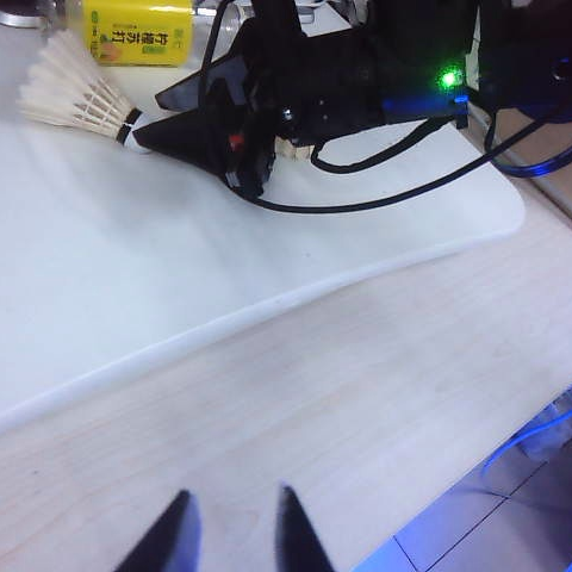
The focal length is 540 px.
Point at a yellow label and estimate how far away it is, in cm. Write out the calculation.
Pixel: (128, 32)
Edge pixels: (85, 32), (191, 32)
Size in the image = 191 - 85 = 106 px
True size ≈ 8.0 cm
Depth = focal length * true size / size in the image = 540 * 8.0 / 106 = 40.8 cm
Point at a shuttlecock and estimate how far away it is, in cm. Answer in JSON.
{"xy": [66, 92], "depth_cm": 34.5}
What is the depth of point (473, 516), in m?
1.224
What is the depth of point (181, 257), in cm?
34.4
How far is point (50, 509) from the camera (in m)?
0.290
